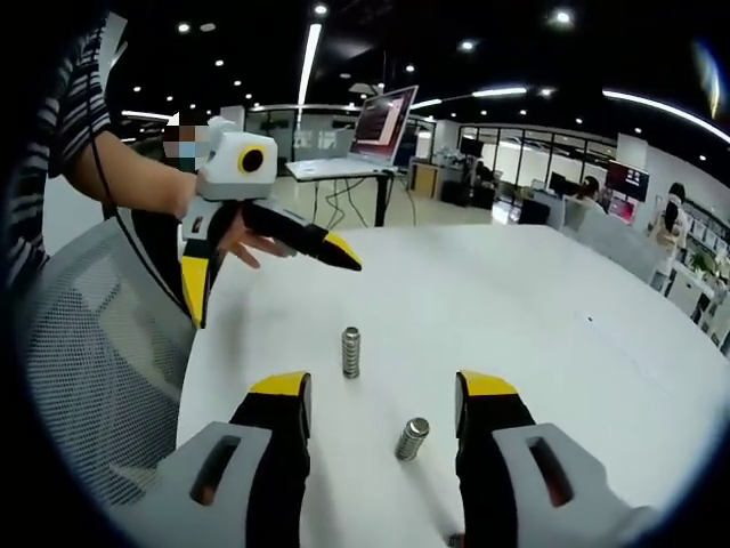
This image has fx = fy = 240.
How far does the open laptop at (381, 119) sit from the spot at (525, 375)? Use centimetres. Answer in JSON.
Answer: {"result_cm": 75.1}
How far does the spot at (211, 251) sit from the spot at (505, 271)? Use centimetres. Answer in JSON.
Answer: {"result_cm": 50.5}
How far does the spot at (307, 150) sit from the spot at (427, 312)? Use centimetres. Answer in JSON.
Answer: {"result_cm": 579.2}
How far does the spot at (286, 271) sit from the spot at (440, 277)? Use centimetres. Answer in JSON.
Answer: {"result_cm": 27.0}
From where the camera stands, is the spot at (427, 312) or the open laptop at (381, 119) closer? Answer in JSON.
Answer: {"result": "spot at (427, 312)"}
